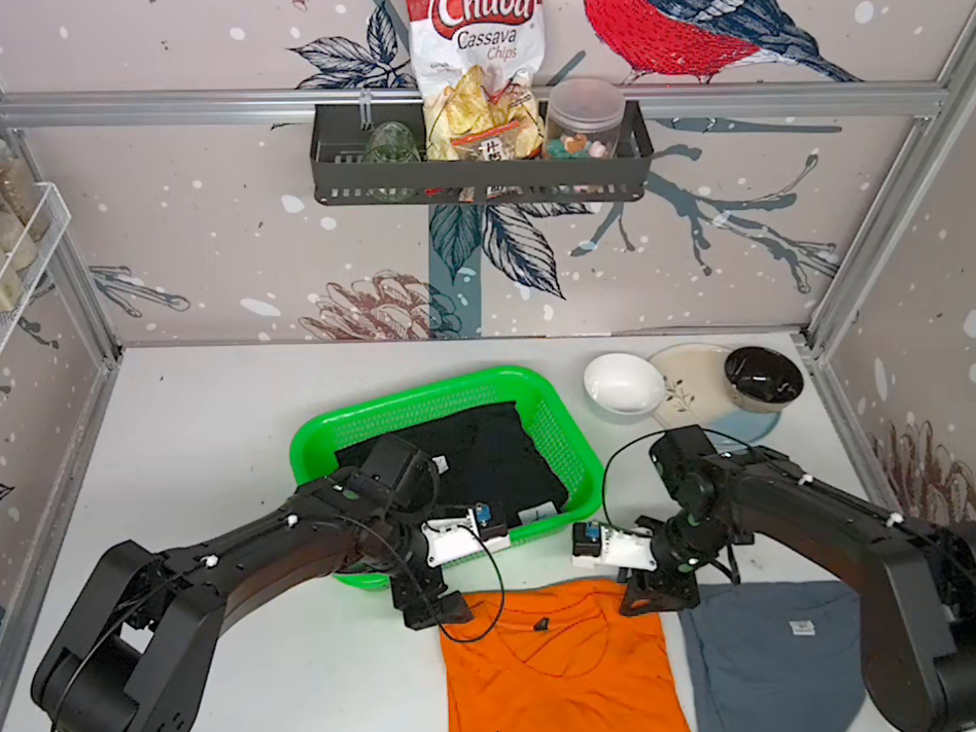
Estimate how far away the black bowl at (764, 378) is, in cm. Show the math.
Real span ~ 12.6 cm
Endpoints: (723, 378), (804, 378)
Span in pixels = 804 - 723 = 81 px
Focal length ~ 750 px
Depth = focal length * real span / span in pixels = 750 * 12.6 / 81 = 116.7 cm
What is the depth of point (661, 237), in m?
1.170
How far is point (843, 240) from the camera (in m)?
1.161
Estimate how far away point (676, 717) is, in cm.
83.7
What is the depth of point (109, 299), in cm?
120.7
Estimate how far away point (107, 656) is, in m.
0.486
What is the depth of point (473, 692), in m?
0.856
